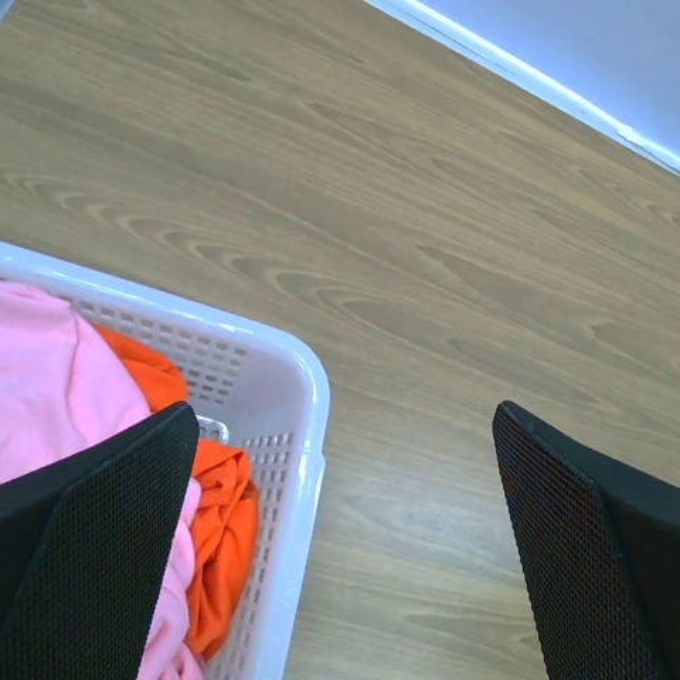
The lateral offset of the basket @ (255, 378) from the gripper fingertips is 6 cm to the left.
